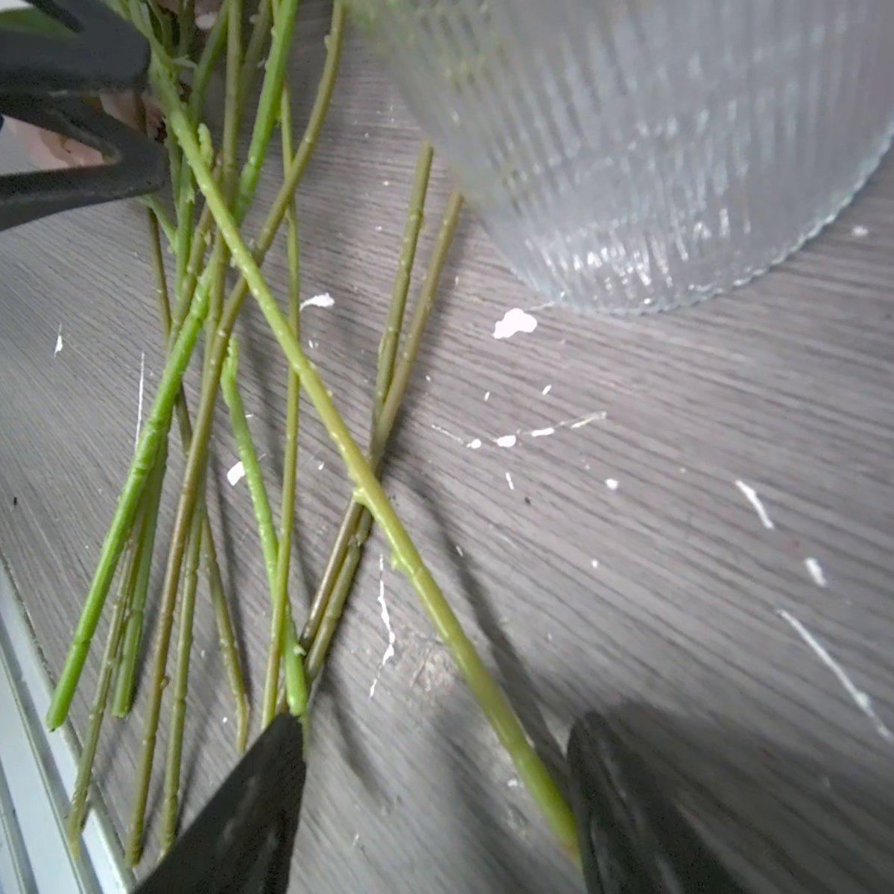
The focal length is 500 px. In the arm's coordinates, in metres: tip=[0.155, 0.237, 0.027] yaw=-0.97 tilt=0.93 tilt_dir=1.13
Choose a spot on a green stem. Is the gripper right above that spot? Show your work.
Green stem: pixel (483, 684)
Spot straight below the gripper: (483, 723)
Gap right in the image ≈ 0.003 m
Gap up in the image ≈ 0.009 m
Image right, in the arm's axes = (cos(yaw), sin(yaw)) = (cos(-0.97), sin(-0.97)) = (0.565, -0.825)
Image up, in the arm's axes = (-sin(yaw), cos(yaw)) = (0.825, 0.565)
Move = gap right * image right + gap up * image up = 0.003 * (0.565, -0.825) + 0.009 * (0.825, 0.565) = (0.009, 0.003) m
New position = tip + move = (0.155, 0.237) + (0.009, 0.003) = (0.164, 0.240) m
Length of the move = sqrt(0.009^2 + 0.003^2) = 0.009 m
Lined up (within 0.02 m)? 0.009 < 0.02, so yes
